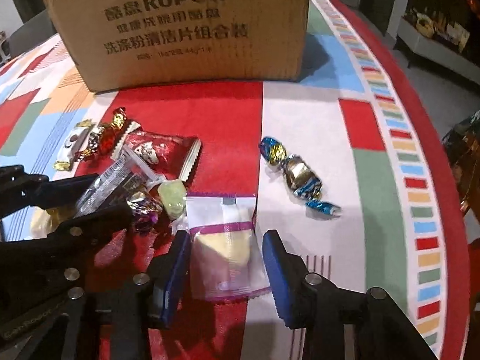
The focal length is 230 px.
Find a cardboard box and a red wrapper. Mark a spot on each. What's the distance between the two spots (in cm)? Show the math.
Cardboard box: at (211, 0), depth ≈ 13.3 cm
Red wrapper: at (170, 156), depth ≈ 15.2 cm
Difference in the image plane ≈ 12.1 cm
Depth difference = 15.2 - 13.3 = 1.9 cm
Total distance = sqrt(difference in the image plane^2 + depth difference^2) = sqrt(12.1^2 + 1.9^2) = 12.2 cm
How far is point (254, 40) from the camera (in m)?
0.16
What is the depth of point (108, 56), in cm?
18.0
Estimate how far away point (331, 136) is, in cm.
16.5
